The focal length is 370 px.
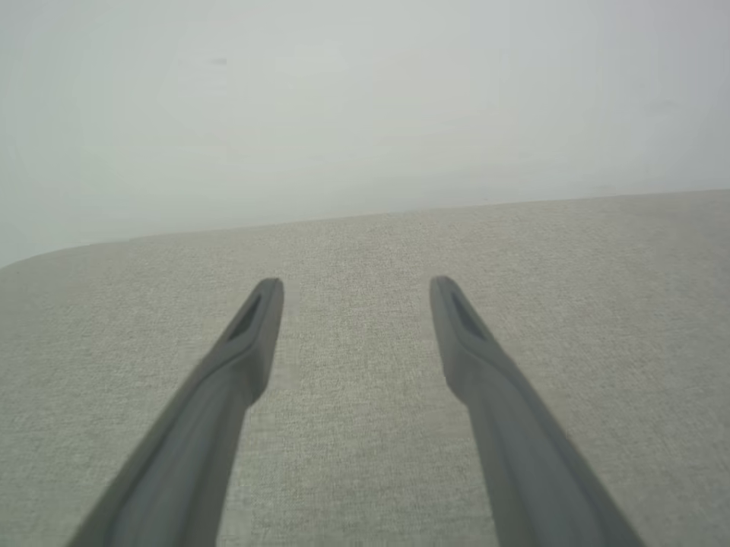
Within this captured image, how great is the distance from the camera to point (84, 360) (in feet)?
0.821

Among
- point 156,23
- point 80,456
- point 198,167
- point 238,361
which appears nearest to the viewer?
point 238,361

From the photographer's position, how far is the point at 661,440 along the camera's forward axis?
178 millimetres

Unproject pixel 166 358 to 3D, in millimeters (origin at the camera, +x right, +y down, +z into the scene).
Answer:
(-130, 56, 245)

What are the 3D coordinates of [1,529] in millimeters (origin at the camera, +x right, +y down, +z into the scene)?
(-169, 120, 166)

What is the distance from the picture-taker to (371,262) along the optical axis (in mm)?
324

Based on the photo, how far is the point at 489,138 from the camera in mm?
545

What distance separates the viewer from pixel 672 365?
21.2 centimetres

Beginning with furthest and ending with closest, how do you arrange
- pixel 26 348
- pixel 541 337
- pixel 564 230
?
pixel 564 230
pixel 26 348
pixel 541 337

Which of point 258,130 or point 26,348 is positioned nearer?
point 26,348

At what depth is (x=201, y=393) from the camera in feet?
0.227

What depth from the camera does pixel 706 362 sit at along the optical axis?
0.211 metres

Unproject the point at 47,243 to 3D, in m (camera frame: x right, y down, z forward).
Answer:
(-0.517, -0.049, 0.594)

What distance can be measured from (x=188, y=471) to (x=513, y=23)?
586mm

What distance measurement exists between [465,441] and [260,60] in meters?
0.496

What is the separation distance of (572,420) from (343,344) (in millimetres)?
136

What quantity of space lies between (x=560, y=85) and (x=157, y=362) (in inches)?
23.35

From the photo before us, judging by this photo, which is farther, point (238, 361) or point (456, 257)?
point (456, 257)

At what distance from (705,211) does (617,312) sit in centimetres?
25.2

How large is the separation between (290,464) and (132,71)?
0.527m

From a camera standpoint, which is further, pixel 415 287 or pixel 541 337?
pixel 415 287

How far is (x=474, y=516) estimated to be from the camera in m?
0.161

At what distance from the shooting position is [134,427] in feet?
0.673
